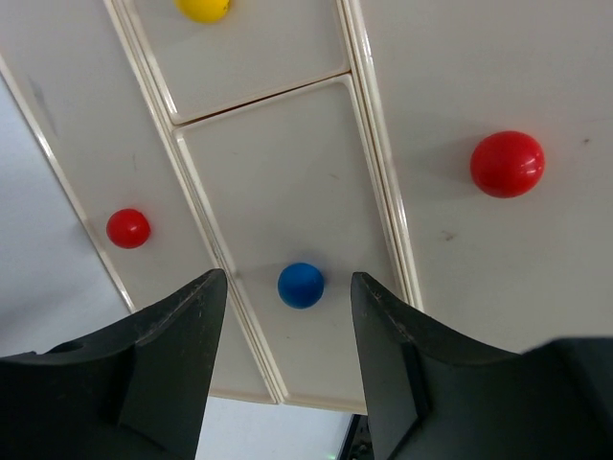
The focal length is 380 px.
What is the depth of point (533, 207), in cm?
11.4
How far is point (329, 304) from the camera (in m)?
0.16
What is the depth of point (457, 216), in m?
0.12
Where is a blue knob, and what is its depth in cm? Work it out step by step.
Pixel: (302, 284)
Opposite edges: (280, 275), (321, 295)
Apparent size = √((321 − 280)² + (295 − 275)²) = 46 px
Physical size ≈ 1.9 cm
Distance from the camera = focal length × physical size ÷ apparent size = 380 × 1.9 ÷ 46 = 15.7 cm
